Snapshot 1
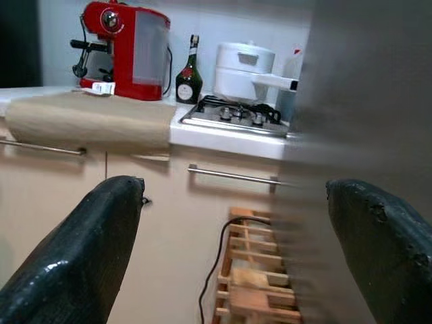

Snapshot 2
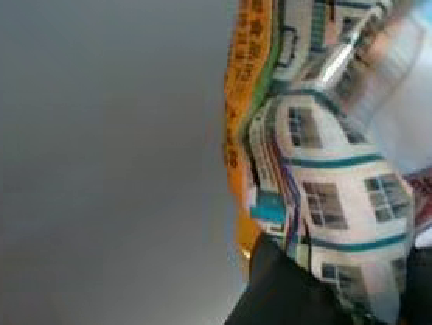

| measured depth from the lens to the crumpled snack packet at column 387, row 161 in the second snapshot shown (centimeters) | 6.7 |
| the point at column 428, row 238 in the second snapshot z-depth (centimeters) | 6.9 |
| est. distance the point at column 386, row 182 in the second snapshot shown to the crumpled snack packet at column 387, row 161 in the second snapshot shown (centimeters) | 0.3 |
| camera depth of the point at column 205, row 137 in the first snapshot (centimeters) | 56.1 |
